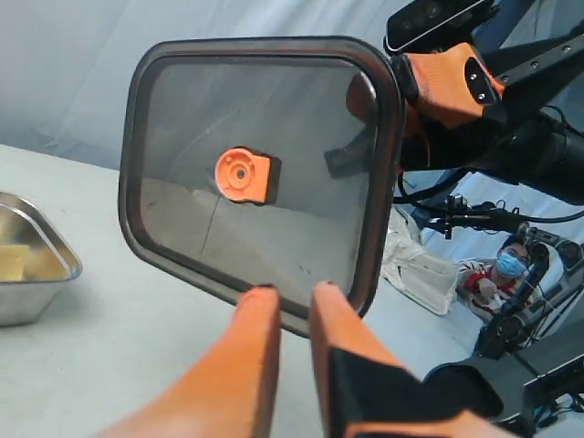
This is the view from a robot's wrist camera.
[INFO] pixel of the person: column 505, row 265
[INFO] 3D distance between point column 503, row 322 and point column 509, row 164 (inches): 48.8
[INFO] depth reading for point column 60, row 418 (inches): 14.2
